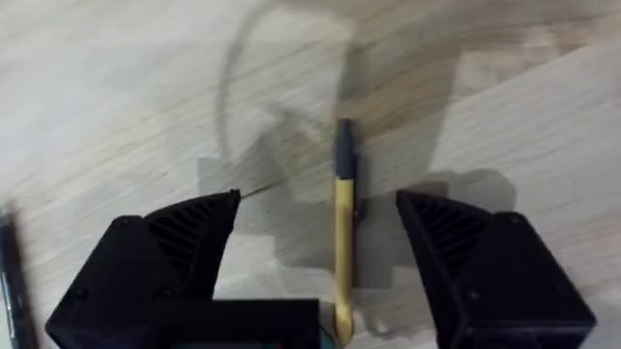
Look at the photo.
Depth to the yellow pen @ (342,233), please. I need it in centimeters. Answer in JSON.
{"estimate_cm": 21}
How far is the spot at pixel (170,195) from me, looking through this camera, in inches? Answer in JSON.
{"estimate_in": 9}
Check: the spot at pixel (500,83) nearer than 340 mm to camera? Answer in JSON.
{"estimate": true}
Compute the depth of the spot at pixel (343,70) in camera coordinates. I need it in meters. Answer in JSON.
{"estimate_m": 0.20}
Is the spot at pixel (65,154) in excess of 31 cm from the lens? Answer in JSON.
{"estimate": false}
